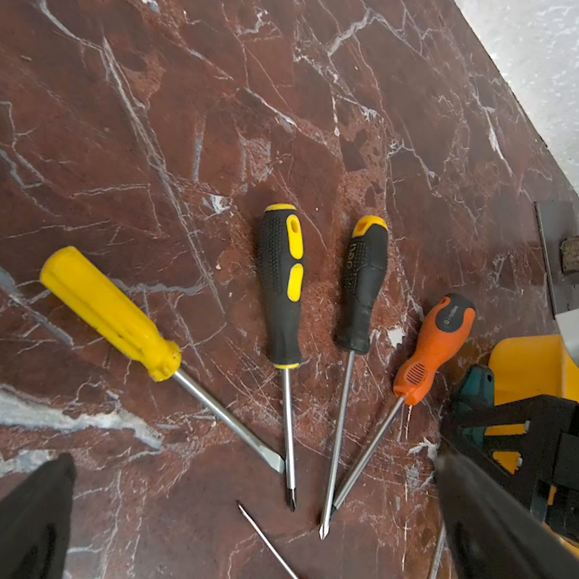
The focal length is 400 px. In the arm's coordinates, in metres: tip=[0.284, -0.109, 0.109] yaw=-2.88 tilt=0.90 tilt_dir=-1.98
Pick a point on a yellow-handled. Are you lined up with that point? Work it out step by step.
Yellow-handled: pixel (111, 315)
Going straight down, the gripper lands at: (110, 417)
Error right in the picture ≈ -0.008 m
Error up in the picture ≈ 0.039 m
Picture right, in the arm's axes = (cos(yaw), sin(yaw)) = (cos(-2.88), sin(-2.88)) = (-0.966, -0.259)
Picture up, in the arm's axes = (-sin(yaw), cos(yaw)) = (0.259, -0.966)
Move = error right · picture right + error up · picture up = -0.008 · (-0.966, -0.259) + 0.039 · (0.259, -0.966) = (0.018, -0.036) m
New position = tip + move = (0.284, -0.109) + (0.018, -0.036) = (0.302, -0.145) m
Distance to move = √(0.018² + (-0.036)²) = 0.040 m
Lined up (within 0.02 m)? 0.040 ≥ 0.02, so no
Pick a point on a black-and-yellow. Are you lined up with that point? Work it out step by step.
Black-and-yellow: pixel (281, 282)
Going straight down, the gripper lands at: (110, 417)
Error right in the picture ≈ 0.080 m
Error up in the picture ≈ 0.058 m
Picture right, in the arm's axes = (cos(yaw), sin(yaw)) = (cos(-2.88), sin(-2.88)) = (-0.966, -0.259)
Picture up, in the arm's axes = (-sin(yaw), cos(yaw)) = (0.259, -0.966)
Move = error right · picture right + error up · picture up = 0.080 · (-0.966, -0.259) + 0.058 · (0.259, -0.966) = (-0.062, -0.077) m
New position = tip + move = (0.284, -0.109) + (-0.062, -0.077) = (0.222, -0.186) m
Distance to move = √((-0.062)² + (-0.077)²) = 0.099 m
Lined up (within 0.02 m)? 0.099 ≥ 0.02, so no
